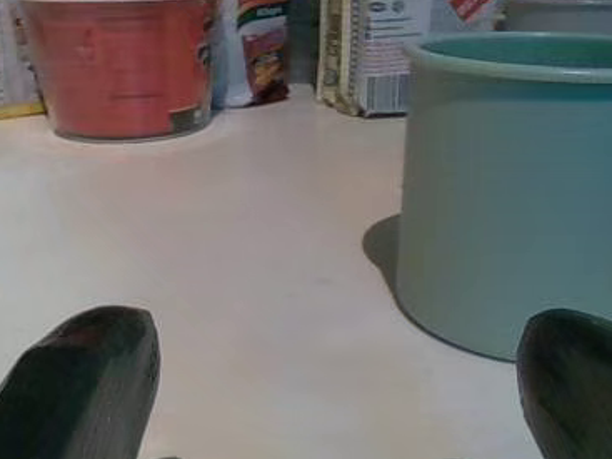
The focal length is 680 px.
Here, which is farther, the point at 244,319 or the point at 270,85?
the point at 270,85

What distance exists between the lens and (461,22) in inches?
17.76

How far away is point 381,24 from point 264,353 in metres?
0.31

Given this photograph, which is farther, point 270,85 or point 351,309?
point 270,85

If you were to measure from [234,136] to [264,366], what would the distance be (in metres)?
0.27

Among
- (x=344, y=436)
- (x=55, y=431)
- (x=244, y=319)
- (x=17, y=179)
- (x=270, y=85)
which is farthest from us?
(x=270, y=85)

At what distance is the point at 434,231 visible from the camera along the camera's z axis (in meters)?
0.19

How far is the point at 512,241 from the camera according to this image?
0.570 feet

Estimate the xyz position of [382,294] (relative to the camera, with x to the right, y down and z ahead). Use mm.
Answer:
(26, 22, 225)

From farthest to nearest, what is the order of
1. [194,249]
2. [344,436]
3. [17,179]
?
1. [17,179]
2. [194,249]
3. [344,436]

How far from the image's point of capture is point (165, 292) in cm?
22.7

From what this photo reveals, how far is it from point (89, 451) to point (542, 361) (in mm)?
63

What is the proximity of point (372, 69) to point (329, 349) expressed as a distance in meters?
0.30

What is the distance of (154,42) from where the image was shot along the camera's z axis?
39.3 cm

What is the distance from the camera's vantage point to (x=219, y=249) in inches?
10.32

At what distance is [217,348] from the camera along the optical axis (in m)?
0.19

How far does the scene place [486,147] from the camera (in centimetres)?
16.9

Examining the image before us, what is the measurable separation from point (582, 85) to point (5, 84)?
0.42 m

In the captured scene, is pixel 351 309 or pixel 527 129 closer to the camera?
pixel 527 129

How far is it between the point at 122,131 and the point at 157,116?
23mm

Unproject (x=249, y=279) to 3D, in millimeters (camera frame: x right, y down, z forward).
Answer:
(-20, 17, 236)

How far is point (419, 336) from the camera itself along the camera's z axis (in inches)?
7.90

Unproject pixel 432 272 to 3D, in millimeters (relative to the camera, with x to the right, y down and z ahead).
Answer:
(36, 12, 194)
